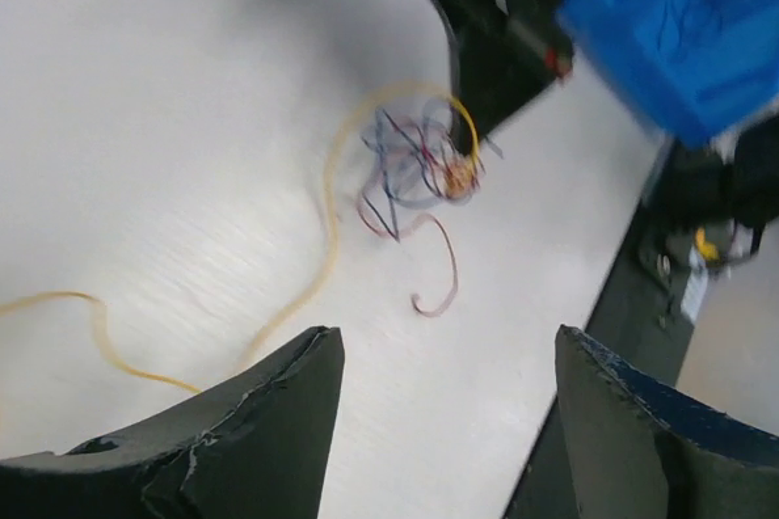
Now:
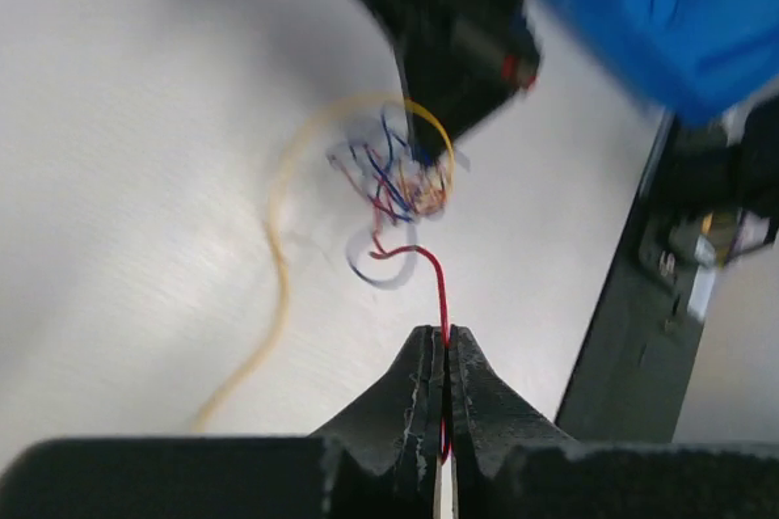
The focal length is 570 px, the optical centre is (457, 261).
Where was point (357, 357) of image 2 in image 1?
[391, 307]
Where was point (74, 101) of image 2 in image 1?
[185, 66]
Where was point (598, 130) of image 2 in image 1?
[607, 143]
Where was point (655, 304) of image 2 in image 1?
[651, 300]
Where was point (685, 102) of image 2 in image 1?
[684, 125]
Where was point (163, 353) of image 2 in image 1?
[235, 279]
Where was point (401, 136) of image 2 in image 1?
[441, 127]
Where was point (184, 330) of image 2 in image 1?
[253, 263]
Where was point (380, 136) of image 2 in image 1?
[424, 125]
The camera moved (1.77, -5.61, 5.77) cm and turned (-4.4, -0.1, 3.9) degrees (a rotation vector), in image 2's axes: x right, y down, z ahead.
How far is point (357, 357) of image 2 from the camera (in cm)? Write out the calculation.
Same point in image 1: (391, 307)
Lens distortion: small
With the camera's turn undone = (391, 307) rotated by (4.4, 0.1, -3.9) degrees = (394, 267)
Shift in y = 267 - 357 = -90 px
Pixels from centre = 267 - 261 = 6 px
Depth = (focal length × move down - pixels from centre × move ahead) / shift = (570 × (-5.61) - 6 × 5.77) / (-90) = (-3197.7 - 34.62) / (-90) = -3232.32 / (-90) = 35.9 cm
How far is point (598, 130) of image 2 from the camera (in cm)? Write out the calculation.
Same point in image 1: (607, 143)
Lens distortion: small
With the camera's turn undone = (607, 143) rotated by (4.4, 0.1, -3.9) degrees = (601, 86)
Shift in y = 86 - 130 = -44 px
Pixels from centre = 86 - 261 = -175 px
Depth = (focal length × move down - pixels from centre × move ahead) / shift = (570 × (-5.61) - (-175) × 5.77) / (-44) = (-3197.7 - (-1009.75)) / (-44) = -2187.95 / (-44) = 49.7 cm
